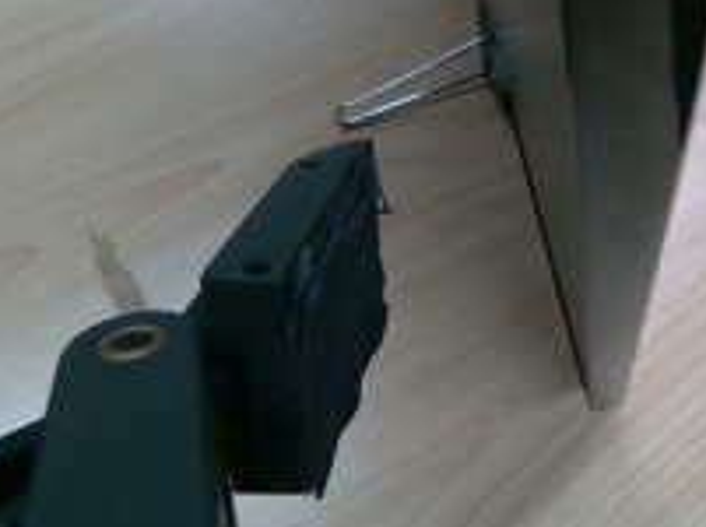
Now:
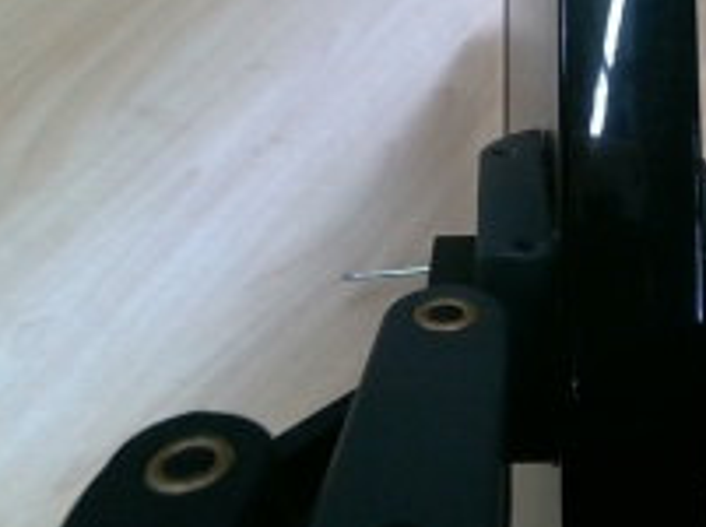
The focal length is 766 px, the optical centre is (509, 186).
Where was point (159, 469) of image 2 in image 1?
on the gripper
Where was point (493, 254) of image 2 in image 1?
on the gripper
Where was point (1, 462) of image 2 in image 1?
hidden
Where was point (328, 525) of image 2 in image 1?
on the gripper
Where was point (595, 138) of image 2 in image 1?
moved
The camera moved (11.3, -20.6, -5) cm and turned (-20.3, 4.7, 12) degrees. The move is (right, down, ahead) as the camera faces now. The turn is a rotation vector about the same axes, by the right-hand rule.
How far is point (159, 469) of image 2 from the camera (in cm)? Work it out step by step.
In image 1: it moves with the camera, so can't triangulate
Estimated depth ≈ 6.0 cm
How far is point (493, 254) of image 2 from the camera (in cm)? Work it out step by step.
In image 1: it moves with the camera, so can't triangulate
Estimated depth ≈ 8.4 cm
